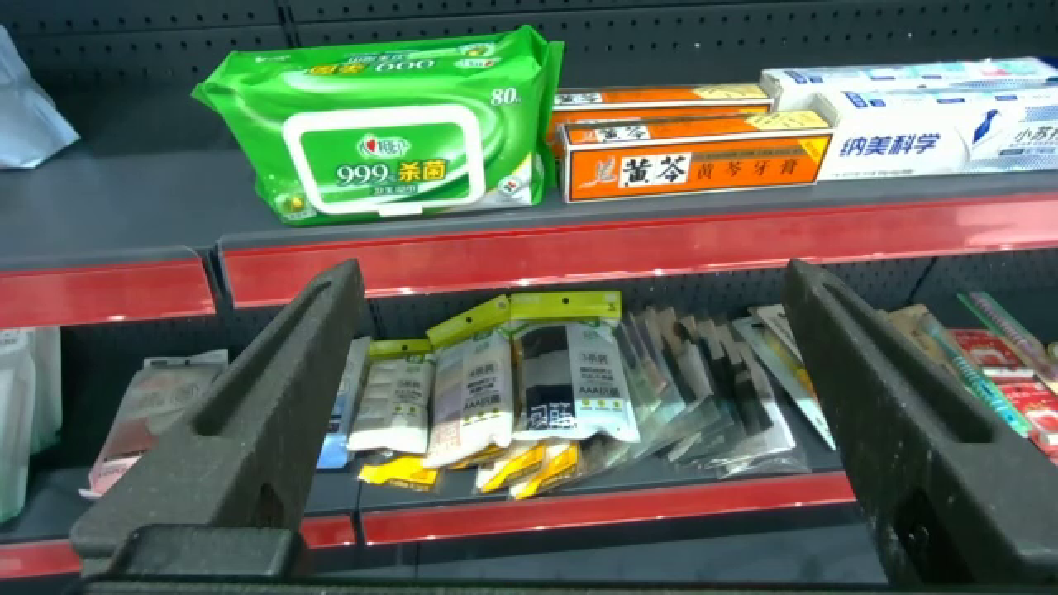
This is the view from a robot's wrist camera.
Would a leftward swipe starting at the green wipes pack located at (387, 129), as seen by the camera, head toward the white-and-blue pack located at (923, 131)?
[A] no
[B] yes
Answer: A
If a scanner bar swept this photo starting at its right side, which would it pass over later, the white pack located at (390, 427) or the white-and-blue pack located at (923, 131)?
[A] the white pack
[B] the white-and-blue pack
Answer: A
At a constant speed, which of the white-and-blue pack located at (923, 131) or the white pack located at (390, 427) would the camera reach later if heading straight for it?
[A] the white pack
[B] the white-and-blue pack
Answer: A
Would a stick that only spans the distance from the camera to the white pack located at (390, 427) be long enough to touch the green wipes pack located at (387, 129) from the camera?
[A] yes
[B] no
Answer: A
